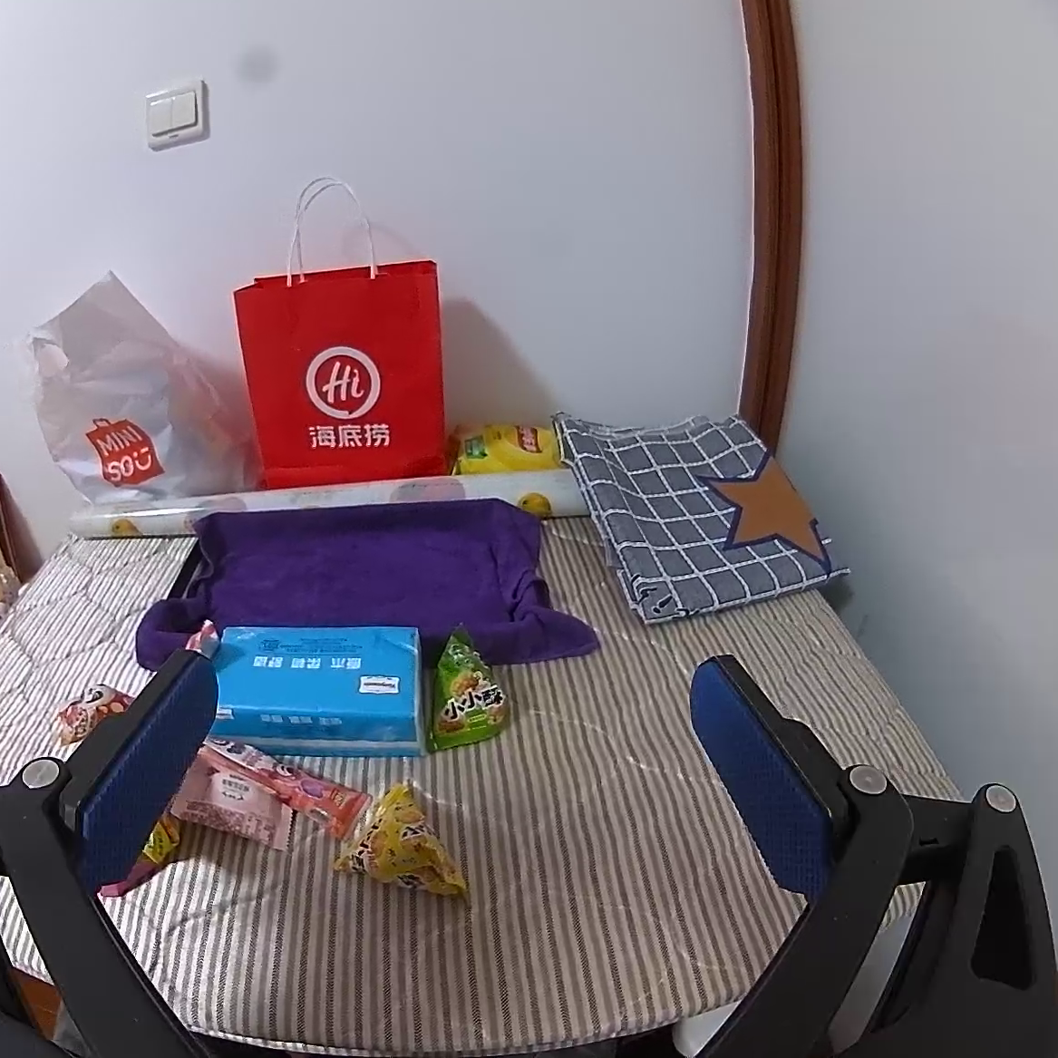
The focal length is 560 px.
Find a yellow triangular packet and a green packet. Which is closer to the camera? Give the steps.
Yellow triangular packet: pixel (403, 846), depth ~ 25.1 cm
Green packet: pixel (467, 692), depth ~ 37.4 cm
Comparison: 25.1 < 37.4
Answer: yellow triangular packet
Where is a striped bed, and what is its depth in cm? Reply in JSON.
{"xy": [626, 787], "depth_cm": 33.2}
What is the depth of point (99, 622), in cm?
48.2
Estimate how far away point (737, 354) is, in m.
0.73
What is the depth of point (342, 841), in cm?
30.2
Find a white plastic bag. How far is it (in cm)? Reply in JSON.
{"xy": [127, 415], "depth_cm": 55.5}
